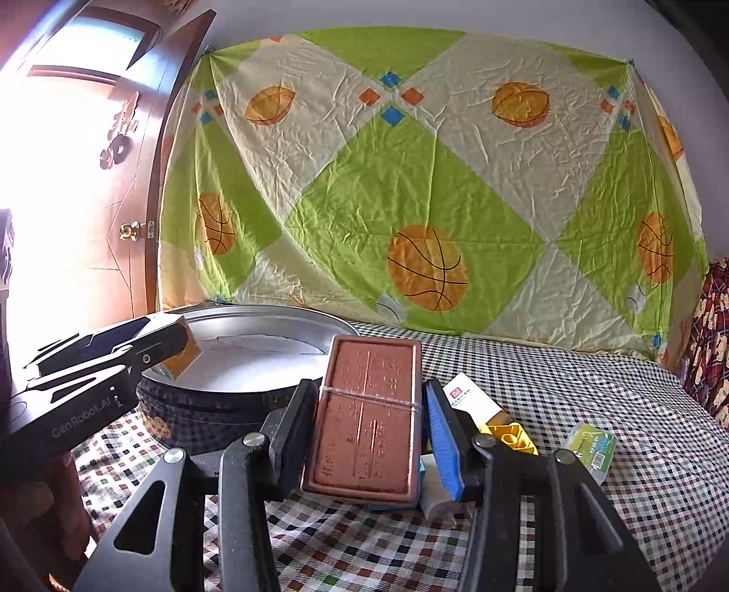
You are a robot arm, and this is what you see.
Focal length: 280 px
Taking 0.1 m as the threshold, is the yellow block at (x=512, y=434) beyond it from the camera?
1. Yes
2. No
1. Yes
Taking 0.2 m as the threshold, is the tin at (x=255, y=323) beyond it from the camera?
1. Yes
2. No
1. Yes
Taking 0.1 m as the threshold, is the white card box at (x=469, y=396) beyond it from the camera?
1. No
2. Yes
2. Yes
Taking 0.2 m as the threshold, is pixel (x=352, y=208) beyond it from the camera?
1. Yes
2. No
1. Yes
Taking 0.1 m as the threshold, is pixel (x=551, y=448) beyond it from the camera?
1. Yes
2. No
1. Yes
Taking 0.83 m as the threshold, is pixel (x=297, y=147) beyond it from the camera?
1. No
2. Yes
1. No
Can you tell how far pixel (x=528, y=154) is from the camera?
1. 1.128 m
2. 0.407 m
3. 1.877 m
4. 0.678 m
2. 0.407 m
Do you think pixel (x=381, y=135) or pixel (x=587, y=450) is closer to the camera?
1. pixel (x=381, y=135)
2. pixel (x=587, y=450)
2. pixel (x=587, y=450)
